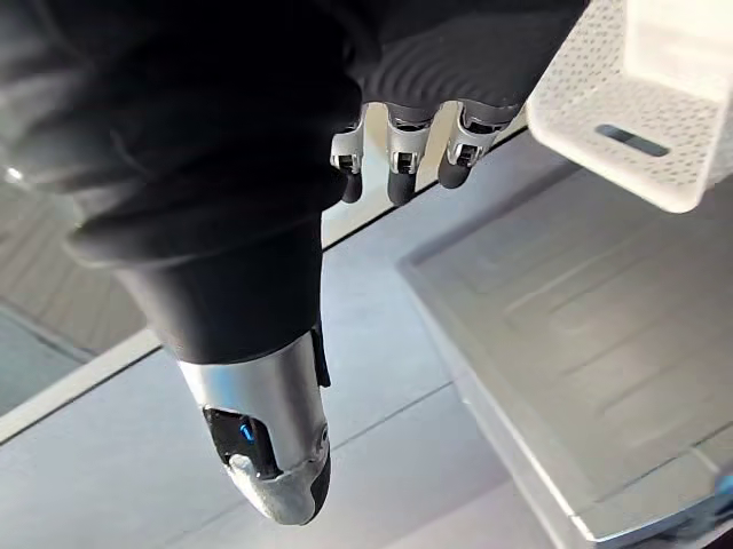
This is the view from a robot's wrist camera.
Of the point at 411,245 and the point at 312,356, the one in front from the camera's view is the point at 312,356.
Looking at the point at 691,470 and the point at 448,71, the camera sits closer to the point at 448,71.
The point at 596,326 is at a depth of 0.408 metres.
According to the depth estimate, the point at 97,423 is 0.789 metres from the camera.
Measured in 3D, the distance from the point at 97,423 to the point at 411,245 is 0.816 metres.
